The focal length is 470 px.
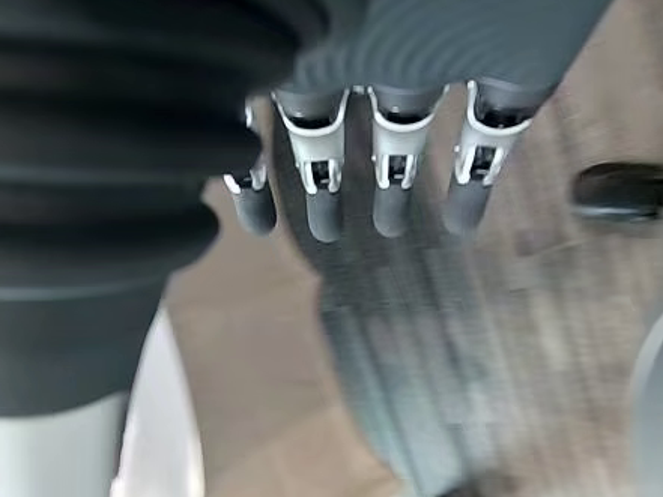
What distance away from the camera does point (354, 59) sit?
3.22 inches

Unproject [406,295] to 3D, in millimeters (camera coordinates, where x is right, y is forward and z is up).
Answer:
(124, 780, -78)

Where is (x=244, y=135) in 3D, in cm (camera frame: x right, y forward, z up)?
(-1.2, 6.9, 1.6)

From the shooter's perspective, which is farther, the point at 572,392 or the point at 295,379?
the point at 572,392

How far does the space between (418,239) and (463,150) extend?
0.601 metres

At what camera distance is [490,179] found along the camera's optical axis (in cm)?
16.4

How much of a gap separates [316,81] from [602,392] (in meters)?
0.704

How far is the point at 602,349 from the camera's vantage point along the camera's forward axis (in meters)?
0.628

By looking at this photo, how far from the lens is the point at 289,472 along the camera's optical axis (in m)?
0.496

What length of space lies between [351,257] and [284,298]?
1.016 ft

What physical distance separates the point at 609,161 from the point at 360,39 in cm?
60.6

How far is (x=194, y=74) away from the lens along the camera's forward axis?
58mm

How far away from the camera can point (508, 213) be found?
0.664m

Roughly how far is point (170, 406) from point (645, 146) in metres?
0.577

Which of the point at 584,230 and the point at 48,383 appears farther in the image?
the point at 584,230

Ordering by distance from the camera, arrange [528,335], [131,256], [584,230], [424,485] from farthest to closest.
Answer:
1. [424,485]
2. [528,335]
3. [584,230]
4. [131,256]

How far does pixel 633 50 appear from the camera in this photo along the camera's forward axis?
0.555 metres

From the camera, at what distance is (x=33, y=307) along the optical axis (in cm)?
5.9

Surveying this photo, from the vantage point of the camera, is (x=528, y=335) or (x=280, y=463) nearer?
(x=280, y=463)

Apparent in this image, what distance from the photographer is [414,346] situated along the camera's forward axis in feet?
2.598

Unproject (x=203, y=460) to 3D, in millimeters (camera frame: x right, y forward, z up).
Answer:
(-123, 430, -203)

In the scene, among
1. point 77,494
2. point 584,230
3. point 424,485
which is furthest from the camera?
point 424,485
